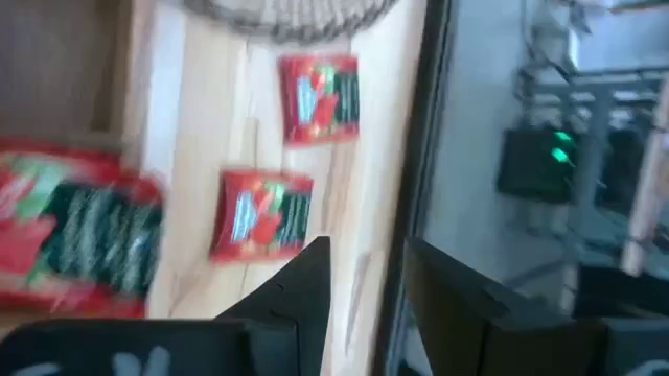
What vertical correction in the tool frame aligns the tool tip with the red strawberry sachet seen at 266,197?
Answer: 3.4 centimeters down
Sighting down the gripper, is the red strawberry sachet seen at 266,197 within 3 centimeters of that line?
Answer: No
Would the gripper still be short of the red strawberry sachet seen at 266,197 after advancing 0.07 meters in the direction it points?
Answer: Yes
